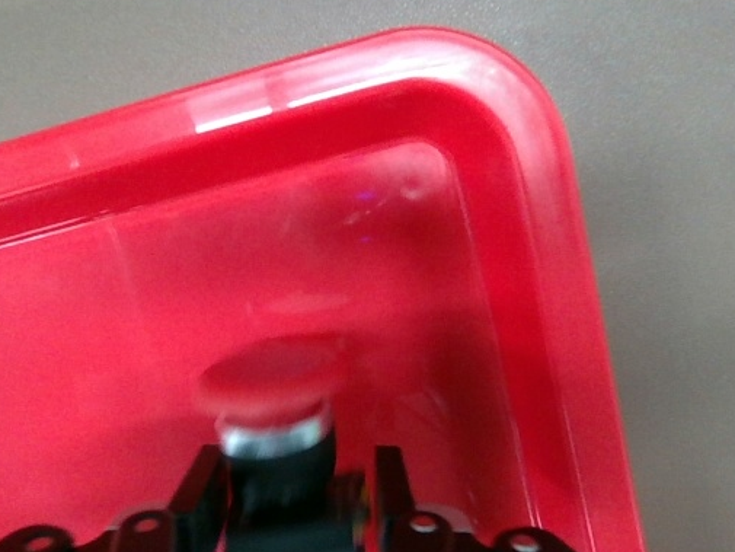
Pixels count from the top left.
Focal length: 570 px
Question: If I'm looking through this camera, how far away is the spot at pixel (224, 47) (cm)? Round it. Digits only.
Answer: 16

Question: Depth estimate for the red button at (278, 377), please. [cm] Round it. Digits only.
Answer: 14

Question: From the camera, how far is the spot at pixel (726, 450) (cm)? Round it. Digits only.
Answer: 18

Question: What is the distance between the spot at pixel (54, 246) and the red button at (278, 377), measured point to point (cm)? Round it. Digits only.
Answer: 9

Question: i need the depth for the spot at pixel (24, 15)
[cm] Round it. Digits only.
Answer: 16

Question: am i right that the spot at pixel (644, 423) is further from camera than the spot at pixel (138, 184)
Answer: yes

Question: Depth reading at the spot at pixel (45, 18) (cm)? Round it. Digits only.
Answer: 16

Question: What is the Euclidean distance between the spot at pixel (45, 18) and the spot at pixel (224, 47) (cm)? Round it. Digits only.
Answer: 5

